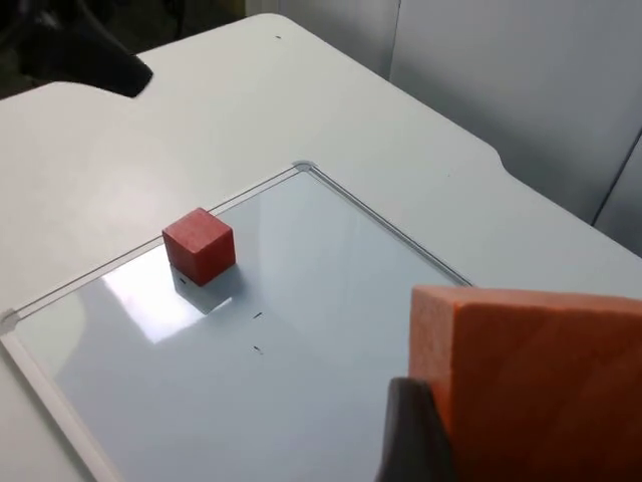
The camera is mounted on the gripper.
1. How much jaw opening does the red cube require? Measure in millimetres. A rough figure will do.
73
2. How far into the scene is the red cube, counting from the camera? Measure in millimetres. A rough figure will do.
594
